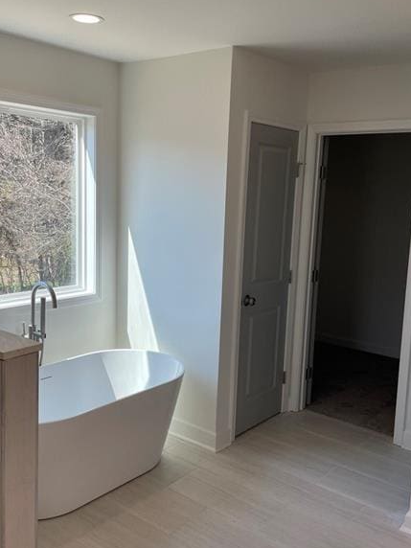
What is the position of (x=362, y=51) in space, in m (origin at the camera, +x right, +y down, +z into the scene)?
(0.91, -1.28, 3.19)

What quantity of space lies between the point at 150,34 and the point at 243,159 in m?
0.90

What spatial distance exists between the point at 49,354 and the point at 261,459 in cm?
153

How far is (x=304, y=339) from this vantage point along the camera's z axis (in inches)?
162

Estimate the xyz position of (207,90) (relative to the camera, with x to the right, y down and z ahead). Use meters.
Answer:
(0.01, -1.11, 3.33)

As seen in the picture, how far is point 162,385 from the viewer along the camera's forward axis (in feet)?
10.0

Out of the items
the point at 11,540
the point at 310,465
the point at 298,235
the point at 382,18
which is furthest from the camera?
the point at 298,235

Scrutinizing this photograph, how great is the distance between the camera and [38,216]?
3619mm

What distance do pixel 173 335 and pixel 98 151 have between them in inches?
53.9

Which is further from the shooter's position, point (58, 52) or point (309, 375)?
point (309, 375)

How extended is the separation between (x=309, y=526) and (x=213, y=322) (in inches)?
50.5

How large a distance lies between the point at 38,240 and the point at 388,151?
367 cm

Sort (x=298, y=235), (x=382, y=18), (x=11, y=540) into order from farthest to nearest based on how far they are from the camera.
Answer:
(x=298, y=235) → (x=382, y=18) → (x=11, y=540)

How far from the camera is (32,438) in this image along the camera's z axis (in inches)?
74.2

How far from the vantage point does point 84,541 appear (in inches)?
102

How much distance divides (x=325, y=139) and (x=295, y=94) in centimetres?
41

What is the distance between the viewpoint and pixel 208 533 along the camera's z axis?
8.80ft

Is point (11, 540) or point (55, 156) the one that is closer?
point (11, 540)

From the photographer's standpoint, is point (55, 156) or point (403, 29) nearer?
point (403, 29)

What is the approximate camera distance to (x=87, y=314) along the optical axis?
12.7 ft

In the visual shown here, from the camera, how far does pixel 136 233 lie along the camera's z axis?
386 cm

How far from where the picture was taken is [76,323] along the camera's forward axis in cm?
380

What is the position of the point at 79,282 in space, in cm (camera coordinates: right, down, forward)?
(-91, 6, 392)
